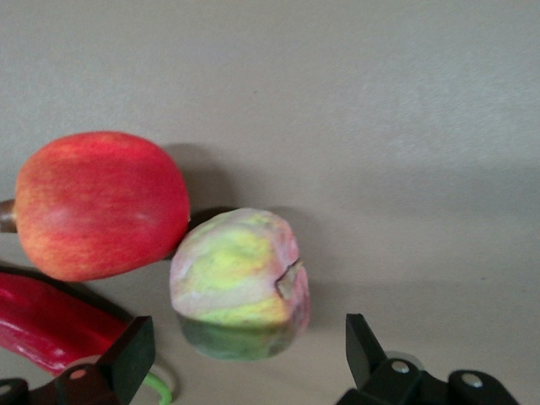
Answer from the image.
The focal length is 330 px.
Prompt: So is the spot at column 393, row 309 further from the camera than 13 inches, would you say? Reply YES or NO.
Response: NO

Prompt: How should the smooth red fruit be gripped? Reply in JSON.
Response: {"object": "smooth red fruit", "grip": "around its rounded sides", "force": "gentle", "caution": "avoid bumping the items next to it"}

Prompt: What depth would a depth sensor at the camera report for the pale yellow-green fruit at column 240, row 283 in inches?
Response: 5.1 inches

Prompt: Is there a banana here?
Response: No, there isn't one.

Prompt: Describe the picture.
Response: A smooth red fruit, a round yellow-green and pinkish item and a long glossy red pepper-like item lie on a plain grey surface, with black gripper fingers at the bottom edge.

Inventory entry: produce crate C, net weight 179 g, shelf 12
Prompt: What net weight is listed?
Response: 179 g

